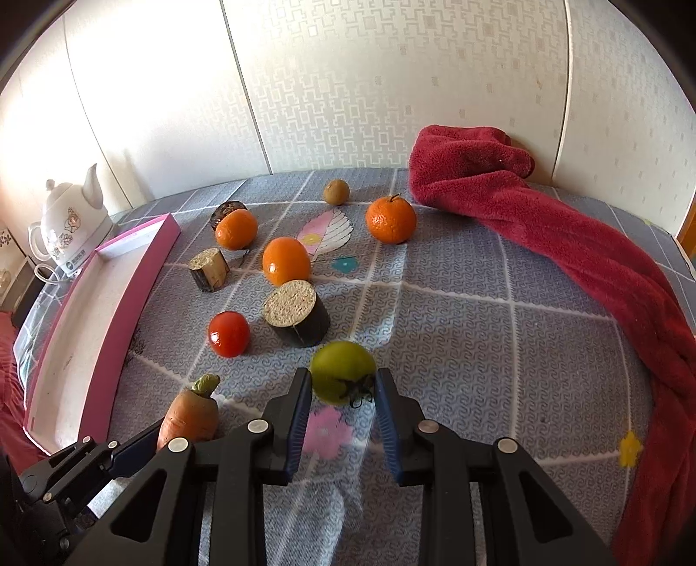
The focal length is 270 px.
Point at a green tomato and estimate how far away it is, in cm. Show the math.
Location: (342, 368)
Edge pixels: (338, 341), (349, 402)
Span in pixels = √((349 - 338)² + (402 - 341)²) = 62 px
Actual span ≈ 3.0 cm
Depth = focal length × actual span / span in pixels = 270 × 3.0 / 62 = 13.1 cm
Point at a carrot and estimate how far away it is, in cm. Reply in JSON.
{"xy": [192, 415], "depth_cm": 11.7}
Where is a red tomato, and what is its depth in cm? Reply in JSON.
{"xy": [228, 329], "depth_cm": 15.3}
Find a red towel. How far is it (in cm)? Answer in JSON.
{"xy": [467, 171], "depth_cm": 18.5}
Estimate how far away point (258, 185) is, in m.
0.318
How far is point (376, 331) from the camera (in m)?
0.162
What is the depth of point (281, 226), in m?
0.247
